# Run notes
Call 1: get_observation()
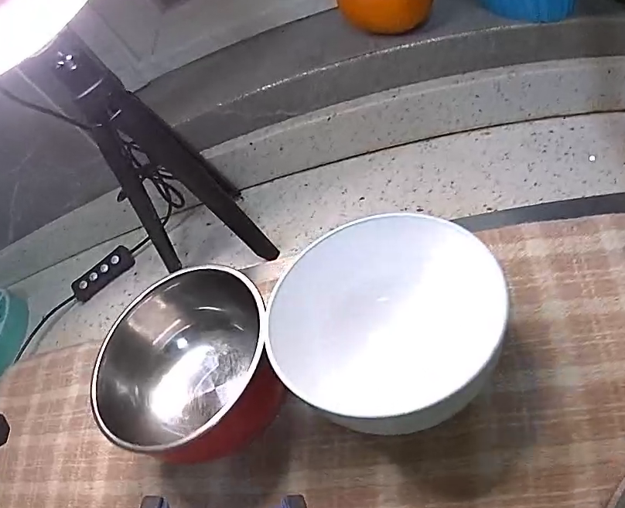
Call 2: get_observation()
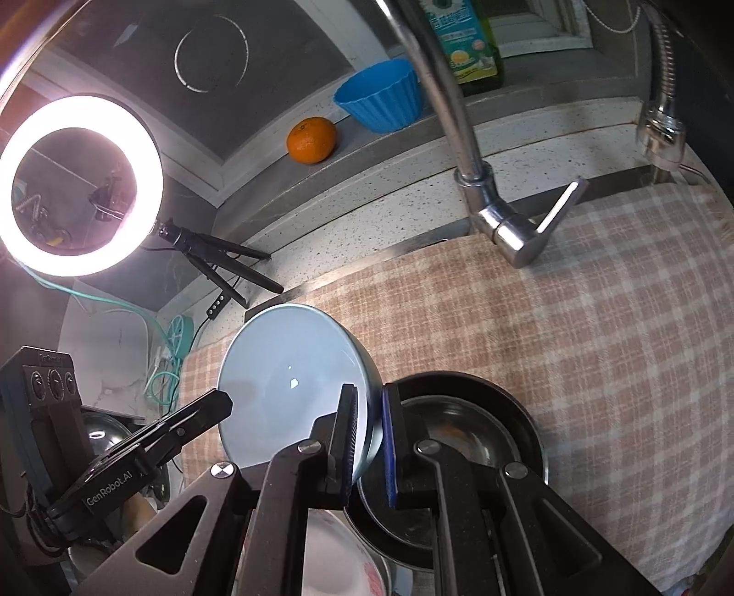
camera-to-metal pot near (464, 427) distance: 6 in
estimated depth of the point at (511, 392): 8 in
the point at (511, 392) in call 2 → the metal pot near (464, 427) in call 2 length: 3 in
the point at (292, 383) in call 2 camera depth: 6 in
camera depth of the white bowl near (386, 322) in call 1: 8 in
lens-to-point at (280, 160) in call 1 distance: 16 in
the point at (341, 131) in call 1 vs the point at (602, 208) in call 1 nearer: the point at (602, 208) in call 1
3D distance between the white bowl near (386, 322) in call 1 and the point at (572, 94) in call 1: 12 in
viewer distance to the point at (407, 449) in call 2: 3 in
